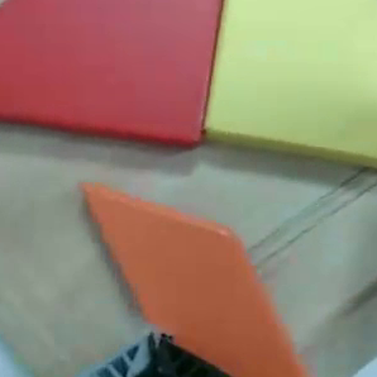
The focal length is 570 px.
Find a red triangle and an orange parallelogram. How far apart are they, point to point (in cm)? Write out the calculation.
Red triangle: at (95, 41), depth ≈ 12.4 cm
Orange parallelogram: at (196, 286), depth ≈ 12.9 cm
Offset in the image plane ≈ 5.8 cm
Depth offset = 12.9 - 12.4 = 0.5 cm
Straight-line distance = √(offset in the image plane² + depth offset²) = √(5.8² + 0.5²) = 5.8 cm
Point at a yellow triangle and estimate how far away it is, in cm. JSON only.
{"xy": [309, 67], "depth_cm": 12.7}
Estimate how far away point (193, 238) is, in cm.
12.6
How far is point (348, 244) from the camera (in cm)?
13.5
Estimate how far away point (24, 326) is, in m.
0.130
